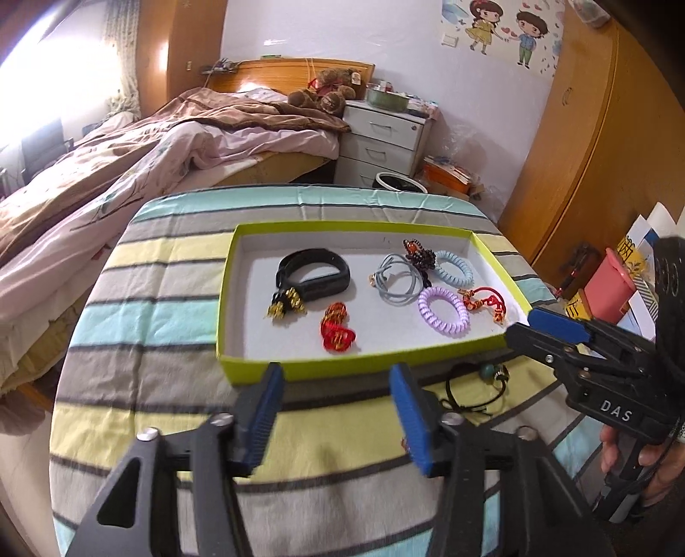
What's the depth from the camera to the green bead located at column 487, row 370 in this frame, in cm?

18.9 cm

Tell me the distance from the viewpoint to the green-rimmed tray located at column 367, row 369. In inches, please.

6.9 in

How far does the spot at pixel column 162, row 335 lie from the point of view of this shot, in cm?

17.4 cm

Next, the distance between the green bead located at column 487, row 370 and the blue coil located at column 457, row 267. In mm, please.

142 mm

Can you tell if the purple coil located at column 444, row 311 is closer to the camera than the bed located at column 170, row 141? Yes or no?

yes

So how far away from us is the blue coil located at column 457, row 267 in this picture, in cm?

29.0 cm

